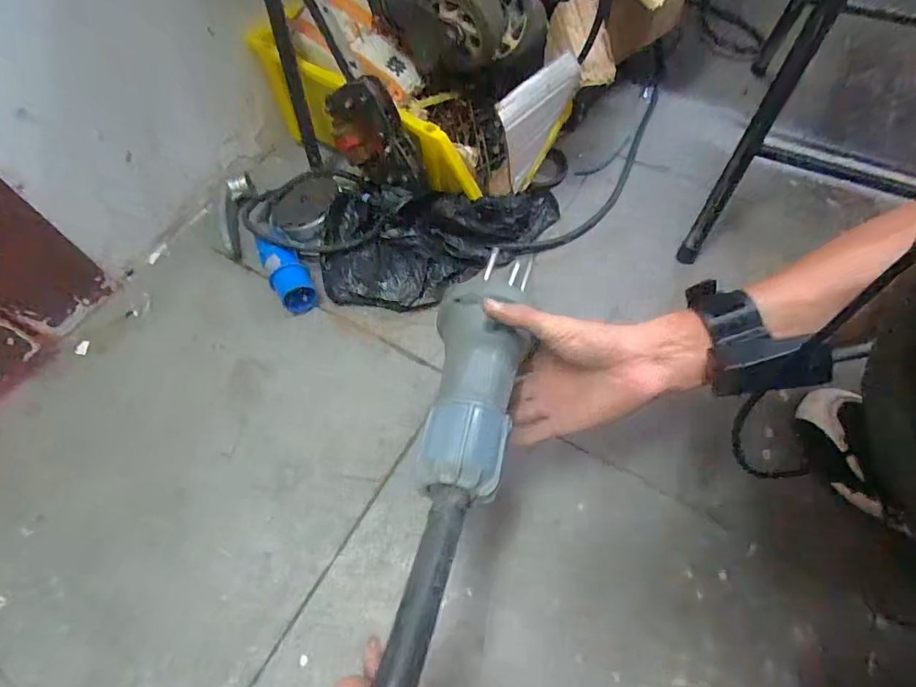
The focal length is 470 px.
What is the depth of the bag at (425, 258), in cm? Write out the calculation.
Endpoints: (329, 210), (559, 217)
Real size ≈ 30.0 cm
Apparent size = √((559 − 329)² + (217 − 210)²) = 230 px
Depth = focal length × real size / apparent size = 470 × 30.0 / 230 = 61.3 cm
